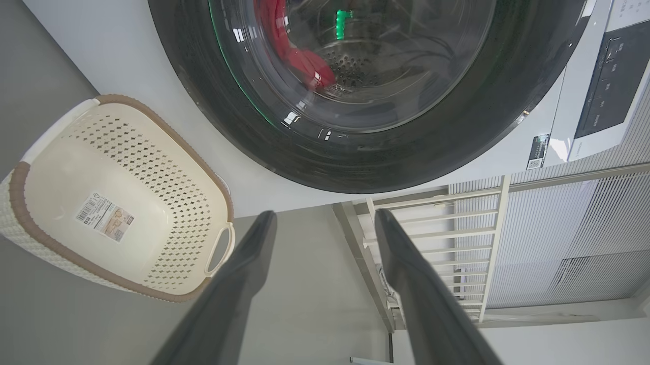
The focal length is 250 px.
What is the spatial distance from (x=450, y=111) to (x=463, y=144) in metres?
0.050

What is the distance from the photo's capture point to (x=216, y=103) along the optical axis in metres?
0.351

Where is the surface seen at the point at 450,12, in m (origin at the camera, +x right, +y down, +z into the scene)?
(0.158, -0.208, 0.304)

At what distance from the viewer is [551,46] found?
10.09 inches

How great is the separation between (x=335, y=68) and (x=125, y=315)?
551 millimetres

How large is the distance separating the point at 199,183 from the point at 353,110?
12.78 inches

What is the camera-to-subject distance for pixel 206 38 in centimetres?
31.0

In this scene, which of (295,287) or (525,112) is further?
(295,287)

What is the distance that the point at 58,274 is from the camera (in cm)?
33.7

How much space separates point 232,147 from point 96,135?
0.688 feet

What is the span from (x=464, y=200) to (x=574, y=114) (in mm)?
1338

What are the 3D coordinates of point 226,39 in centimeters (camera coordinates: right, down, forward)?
(-12.9, -18.1, 32.0)

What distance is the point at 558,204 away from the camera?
1.513m

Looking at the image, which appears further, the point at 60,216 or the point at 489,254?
the point at 489,254

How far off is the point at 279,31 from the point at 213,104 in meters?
0.155

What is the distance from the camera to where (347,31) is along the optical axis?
0.374 m

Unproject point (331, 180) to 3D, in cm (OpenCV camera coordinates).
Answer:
(1.3, 0.5, 41.2)

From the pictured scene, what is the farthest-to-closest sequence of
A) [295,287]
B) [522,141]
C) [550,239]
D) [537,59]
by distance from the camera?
1. [550,239]
2. [295,287]
3. [522,141]
4. [537,59]

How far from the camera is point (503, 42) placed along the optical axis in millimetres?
276

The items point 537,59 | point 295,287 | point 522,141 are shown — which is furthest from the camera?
point 295,287

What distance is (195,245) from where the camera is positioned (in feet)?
1.541

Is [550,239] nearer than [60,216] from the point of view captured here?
No

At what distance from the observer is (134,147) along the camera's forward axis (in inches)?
16.49
